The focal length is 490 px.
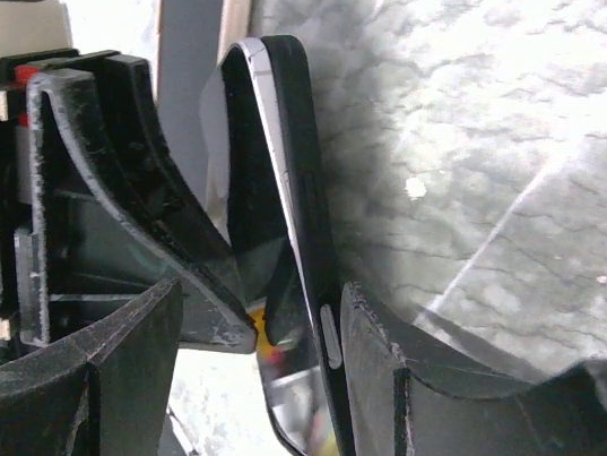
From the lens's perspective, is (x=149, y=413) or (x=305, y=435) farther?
(x=305, y=435)

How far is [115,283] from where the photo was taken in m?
0.18

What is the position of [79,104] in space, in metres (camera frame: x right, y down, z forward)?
(-0.069, -0.038, 0.147)

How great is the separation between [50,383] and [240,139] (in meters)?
0.11

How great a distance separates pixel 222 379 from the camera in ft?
0.90

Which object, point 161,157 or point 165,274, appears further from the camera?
point 161,157

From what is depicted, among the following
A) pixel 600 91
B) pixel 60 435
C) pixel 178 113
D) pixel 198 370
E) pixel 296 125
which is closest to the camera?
pixel 60 435

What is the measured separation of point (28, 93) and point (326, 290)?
0.11 meters

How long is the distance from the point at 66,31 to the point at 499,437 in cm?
19.3

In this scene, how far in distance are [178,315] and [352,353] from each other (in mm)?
53

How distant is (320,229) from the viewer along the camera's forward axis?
150 mm

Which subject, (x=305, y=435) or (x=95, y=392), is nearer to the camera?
(x=95, y=392)

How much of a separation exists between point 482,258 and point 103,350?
97 mm

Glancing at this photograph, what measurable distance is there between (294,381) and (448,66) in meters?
0.11

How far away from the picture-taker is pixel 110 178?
0.16 meters

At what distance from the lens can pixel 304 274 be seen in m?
0.15

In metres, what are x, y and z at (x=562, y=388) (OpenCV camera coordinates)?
(0.020, 0.012, 0.038)

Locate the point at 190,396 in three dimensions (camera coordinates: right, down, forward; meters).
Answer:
(-0.074, 0.109, 0.314)

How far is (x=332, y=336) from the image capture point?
0.496ft

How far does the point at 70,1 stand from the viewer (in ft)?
1.45

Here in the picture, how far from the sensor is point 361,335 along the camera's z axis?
106 mm

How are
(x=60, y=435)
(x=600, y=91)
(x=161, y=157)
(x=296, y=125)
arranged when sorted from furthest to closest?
(x=161, y=157), (x=296, y=125), (x=600, y=91), (x=60, y=435)

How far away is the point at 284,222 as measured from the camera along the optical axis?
151mm
